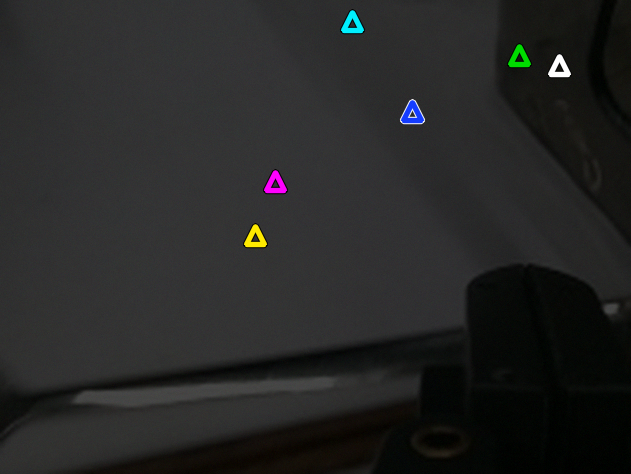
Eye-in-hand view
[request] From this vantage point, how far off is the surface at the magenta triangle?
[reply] 6.7 inches
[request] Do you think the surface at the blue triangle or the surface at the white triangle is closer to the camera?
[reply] the surface at the white triangle
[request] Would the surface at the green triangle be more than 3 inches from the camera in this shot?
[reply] yep
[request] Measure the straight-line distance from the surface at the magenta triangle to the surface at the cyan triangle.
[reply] 2.0 inches
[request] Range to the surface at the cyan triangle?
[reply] 7.4 inches
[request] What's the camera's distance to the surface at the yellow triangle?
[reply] 6.4 inches
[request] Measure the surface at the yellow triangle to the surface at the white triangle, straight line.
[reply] 2.9 inches
